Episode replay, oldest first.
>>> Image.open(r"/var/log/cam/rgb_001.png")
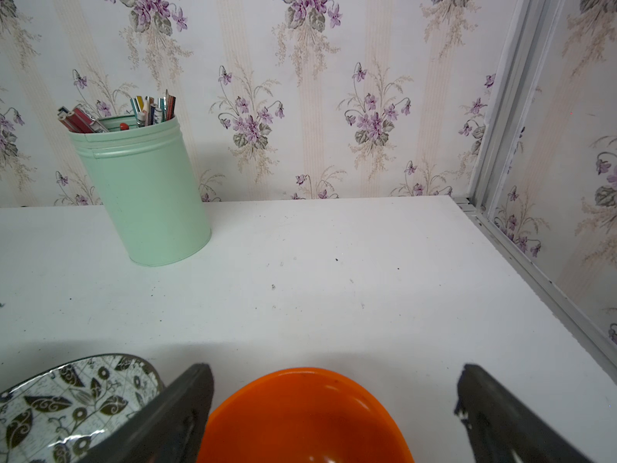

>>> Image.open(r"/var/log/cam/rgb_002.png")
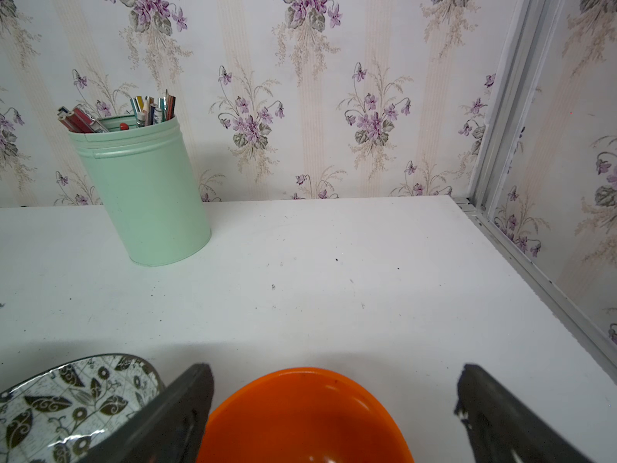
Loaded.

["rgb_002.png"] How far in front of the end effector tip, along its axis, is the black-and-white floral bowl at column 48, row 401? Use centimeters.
Approx. 3.2 centimetres

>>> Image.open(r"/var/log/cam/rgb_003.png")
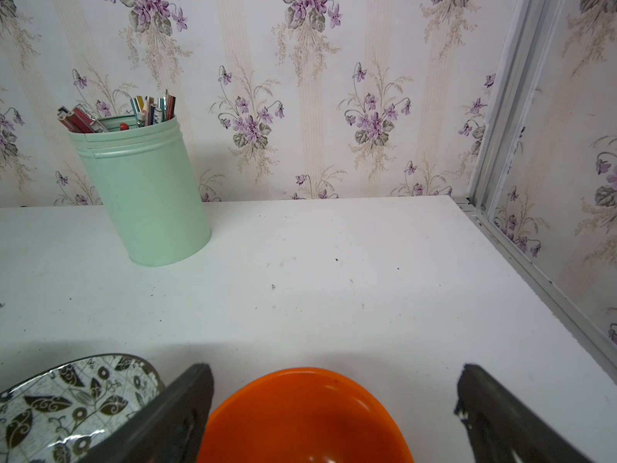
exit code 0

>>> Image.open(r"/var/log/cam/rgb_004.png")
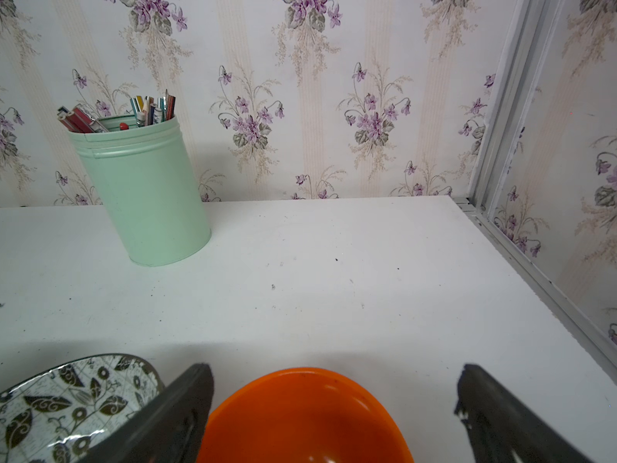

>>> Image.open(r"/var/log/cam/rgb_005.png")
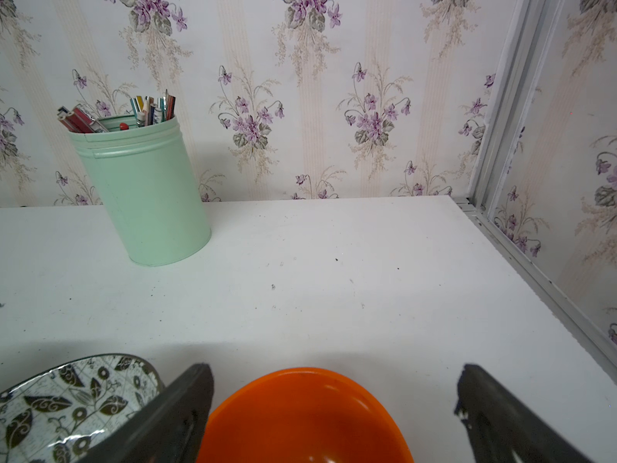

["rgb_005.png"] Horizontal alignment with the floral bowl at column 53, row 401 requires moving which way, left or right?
Left

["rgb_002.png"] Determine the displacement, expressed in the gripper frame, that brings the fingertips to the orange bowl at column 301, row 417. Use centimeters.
Left 1.7 centimetres, down 7.6 centimetres and forward 3.1 centimetres

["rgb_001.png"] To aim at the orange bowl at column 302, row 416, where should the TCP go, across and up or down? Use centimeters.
Left 1.7 centimetres and down 7.6 centimetres

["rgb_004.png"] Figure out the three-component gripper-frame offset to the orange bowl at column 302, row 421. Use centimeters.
Left 1.7 centimetres, down 7.9 centimetres and forward 3.0 centimetres

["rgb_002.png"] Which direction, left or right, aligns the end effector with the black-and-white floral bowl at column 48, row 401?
Left

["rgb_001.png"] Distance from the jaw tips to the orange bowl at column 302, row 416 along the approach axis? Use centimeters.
Approx. 3.1 centimetres

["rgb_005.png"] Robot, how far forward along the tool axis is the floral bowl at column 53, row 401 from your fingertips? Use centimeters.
Approx. 3.3 centimetres

